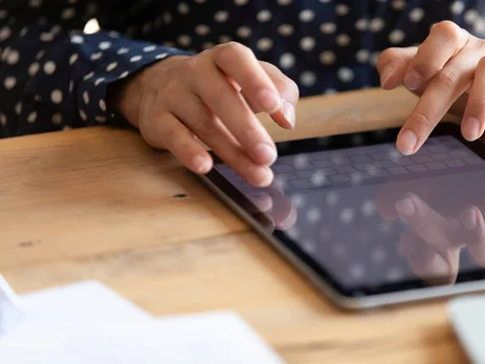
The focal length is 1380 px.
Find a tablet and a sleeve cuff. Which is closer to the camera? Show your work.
Tablet: pixel (408, 218), depth ≈ 86.6 cm
Sleeve cuff: pixel (110, 70), depth ≈ 108.5 cm
Comparison: 86.6 < 108.5
Answer: tablet
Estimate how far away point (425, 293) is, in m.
0.780
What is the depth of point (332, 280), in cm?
78.9
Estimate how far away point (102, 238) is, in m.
0.861
